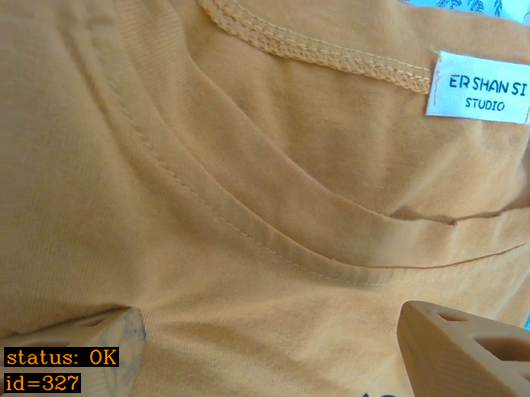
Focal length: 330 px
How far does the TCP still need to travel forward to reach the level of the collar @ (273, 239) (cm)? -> 1.8 cm
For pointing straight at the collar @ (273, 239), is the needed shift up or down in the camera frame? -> up
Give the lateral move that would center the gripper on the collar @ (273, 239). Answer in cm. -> 0.2 cm right
